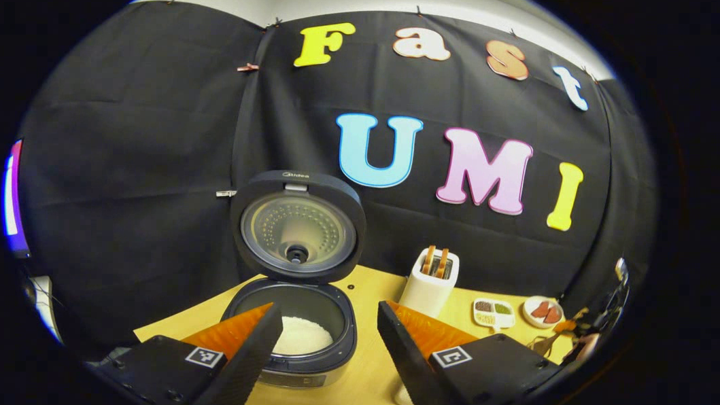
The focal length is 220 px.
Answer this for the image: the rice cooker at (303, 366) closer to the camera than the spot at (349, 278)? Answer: yes
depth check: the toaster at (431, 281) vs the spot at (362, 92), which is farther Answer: The spot at (362, 92) is the more distant one.
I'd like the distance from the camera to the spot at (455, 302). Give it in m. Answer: Looks like 0.584 m.
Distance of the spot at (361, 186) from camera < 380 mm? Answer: no
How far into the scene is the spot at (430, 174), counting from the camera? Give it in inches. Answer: Estimated at 28.5 in.
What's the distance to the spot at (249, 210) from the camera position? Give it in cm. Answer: 31.1 cm from the camera.
